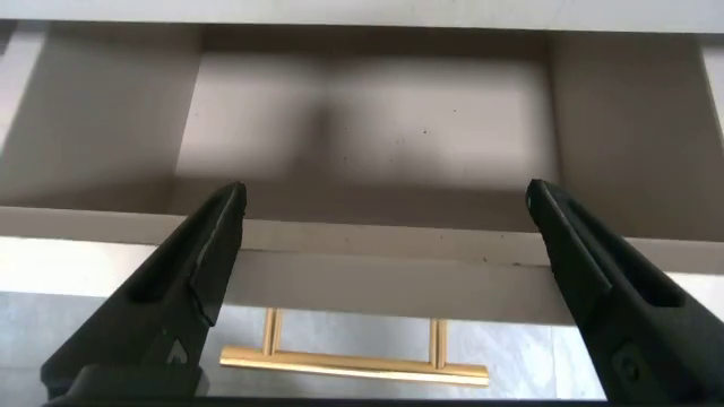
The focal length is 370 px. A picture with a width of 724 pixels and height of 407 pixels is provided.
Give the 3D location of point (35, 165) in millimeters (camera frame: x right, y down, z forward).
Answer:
(-165, -18, 186)

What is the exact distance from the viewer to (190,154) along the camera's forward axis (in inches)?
11.86

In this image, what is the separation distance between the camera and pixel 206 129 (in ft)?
1.019

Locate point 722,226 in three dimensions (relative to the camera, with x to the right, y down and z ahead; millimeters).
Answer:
(161, 11, 163)

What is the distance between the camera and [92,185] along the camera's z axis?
0.717ft

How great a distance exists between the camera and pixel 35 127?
18.6 centimetres

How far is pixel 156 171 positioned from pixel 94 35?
0.097 meters

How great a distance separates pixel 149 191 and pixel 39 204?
8.4 centimetres

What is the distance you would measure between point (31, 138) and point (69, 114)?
24 millimetres

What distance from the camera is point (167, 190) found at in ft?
0.954

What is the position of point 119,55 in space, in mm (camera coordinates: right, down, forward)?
(-150, -91, 228)

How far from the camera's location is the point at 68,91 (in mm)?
199

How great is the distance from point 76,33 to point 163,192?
0.121 m

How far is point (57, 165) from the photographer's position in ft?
0.643

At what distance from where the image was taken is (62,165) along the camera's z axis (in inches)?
7.85

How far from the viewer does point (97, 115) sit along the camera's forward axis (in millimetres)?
217
